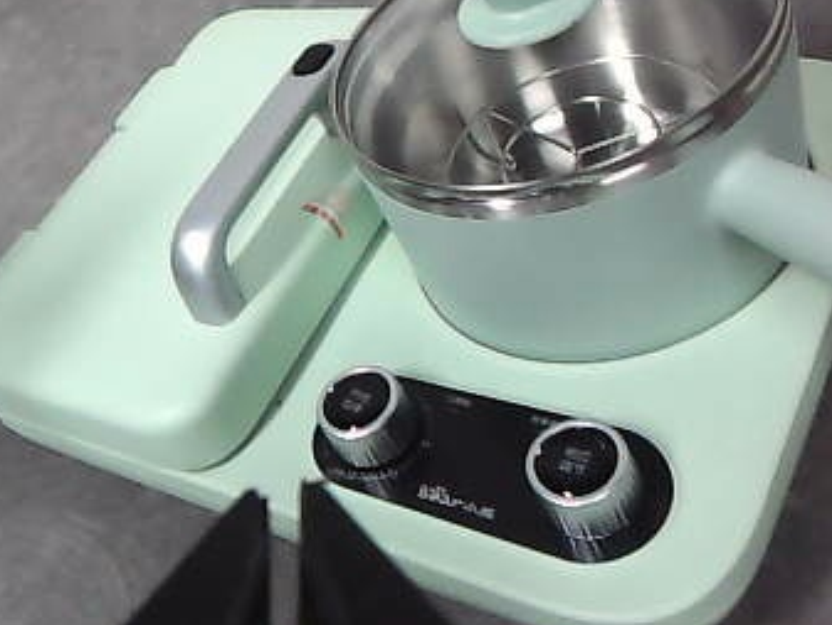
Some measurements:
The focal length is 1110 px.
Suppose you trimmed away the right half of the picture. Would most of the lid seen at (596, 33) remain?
no
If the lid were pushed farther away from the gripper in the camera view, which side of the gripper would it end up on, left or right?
right
